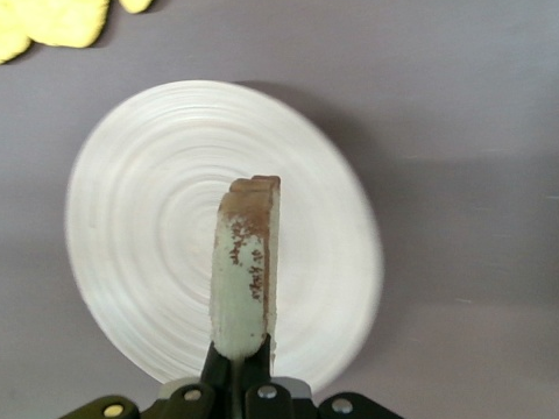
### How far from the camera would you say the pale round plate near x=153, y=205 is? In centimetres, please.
I'd estimate 43.3 cm.

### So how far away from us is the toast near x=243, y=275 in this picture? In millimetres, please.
144 mm, roughly.

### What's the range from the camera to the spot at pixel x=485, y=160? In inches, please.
Depth: 13.7 in.

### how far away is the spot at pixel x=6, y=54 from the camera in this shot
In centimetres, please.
Its depth is about 45.0 cm.

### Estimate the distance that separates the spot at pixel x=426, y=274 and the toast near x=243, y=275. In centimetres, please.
~27.8 cm

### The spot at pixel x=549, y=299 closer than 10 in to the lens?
no

